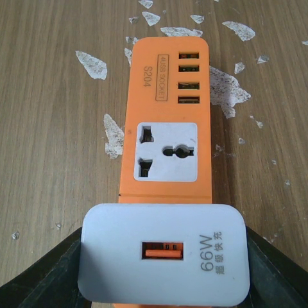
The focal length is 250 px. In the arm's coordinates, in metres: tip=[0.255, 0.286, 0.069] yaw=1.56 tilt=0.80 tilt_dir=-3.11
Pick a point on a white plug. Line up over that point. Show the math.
White plug: pixel (164, 246)
Spot straight below the gripper: (163, 241)
Error right in the picture ≈ 0.001 m
Error up in the picture ≈ -0.001 m
Picture right, in the arm's axes = (cos(yaw), sin(yaw)) = (cos(1.56), sin(1.56)) = (0.011, 1.000)
Picture up, in the arm's axes = (-sin(yaw), cos(yaw)) = (-1.000, 0.011)
Move = error right × picture right + error up × picture up = 0.001 × (0.011, 1.000) + (-0.001) × (-1.000, 0.011) = (0.001, 0.001) m
Goal = tip + move = (0.255, 0.286) + (0.001, 0.001) = (0.256, 0.287) m
Length of the move = √(0.001² + 0.001²) = 0.001 m
Lined up before moving (within 0.02 m)? 0.001 < 0.02, so yes
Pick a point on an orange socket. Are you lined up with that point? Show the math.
Orange socket: pixel (167, 96)
Spot straight below the gripper: (163, 241)
Error right in the picture ≈ 0.002 m
Error up in the picture ≈ 0.081 m
Picture right, in the arm's axes = (cos(yaw), sin(yaw)) = (cos(1.56), sin(1.56)) = (0.011, 1.000)
Picture up, in the arm's axes = (-sin(yaw), cos(yaw)) = (-1.000, 0.011)
Move = error right × picture right + error up × picture up = 0.002 × (0.011, 1.000) + 0.081 × (-1.000, 0.011) = (-0.081, 0.003) m
Goal = tip + move = (0.255, 0.286) + (-0.081, 0.003) = (0.174, 0.289) m
Length of the move = √((-0.081)² + 0.003²) = 0.081 m
Lined up (within 0.02 m)? 0.081 ≥ 0.02, so no
